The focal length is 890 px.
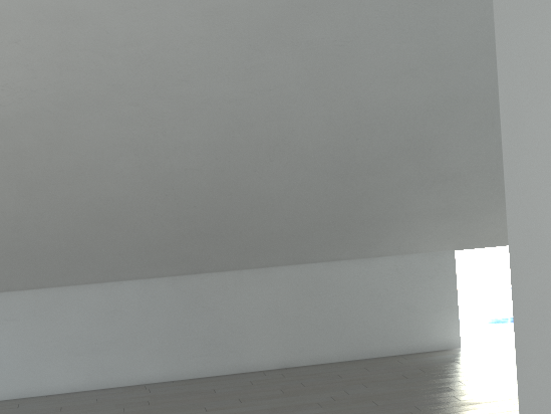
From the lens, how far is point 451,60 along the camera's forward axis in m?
6.01

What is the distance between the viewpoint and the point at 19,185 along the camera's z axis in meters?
6.27

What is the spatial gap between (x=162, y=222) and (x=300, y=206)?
112 centimetres

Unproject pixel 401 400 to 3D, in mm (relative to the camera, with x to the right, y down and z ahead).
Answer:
(936, 1432, 6646)

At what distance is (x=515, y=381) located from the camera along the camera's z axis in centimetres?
698

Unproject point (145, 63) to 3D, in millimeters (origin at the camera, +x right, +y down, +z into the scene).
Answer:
(-811, -888, 5491)

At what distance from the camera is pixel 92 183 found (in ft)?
21.0

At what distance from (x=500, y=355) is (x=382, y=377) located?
3.97ft

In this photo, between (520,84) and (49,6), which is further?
(49,6)

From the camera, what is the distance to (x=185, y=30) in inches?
210

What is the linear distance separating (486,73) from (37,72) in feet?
9.93

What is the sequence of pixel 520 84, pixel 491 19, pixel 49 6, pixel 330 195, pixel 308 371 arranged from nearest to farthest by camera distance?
pixel 520 84, pixel 49 6, pixel 491 19, pixel 330 195, pixel 308 371

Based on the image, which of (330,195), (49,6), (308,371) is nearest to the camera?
(49,6)

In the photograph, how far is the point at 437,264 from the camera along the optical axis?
8218 millimetres

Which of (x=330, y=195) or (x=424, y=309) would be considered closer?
(x=330, y=195)

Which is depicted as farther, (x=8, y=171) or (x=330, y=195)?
(x=330, y=195)

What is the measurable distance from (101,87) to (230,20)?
37.3 inches

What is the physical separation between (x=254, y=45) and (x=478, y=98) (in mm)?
1826

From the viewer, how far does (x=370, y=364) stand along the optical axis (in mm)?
7875

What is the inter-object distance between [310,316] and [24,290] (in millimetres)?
2500

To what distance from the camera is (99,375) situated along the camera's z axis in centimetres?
761

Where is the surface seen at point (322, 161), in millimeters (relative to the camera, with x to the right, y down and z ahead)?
(353, -344, 6701)

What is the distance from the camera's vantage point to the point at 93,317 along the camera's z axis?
299 inches
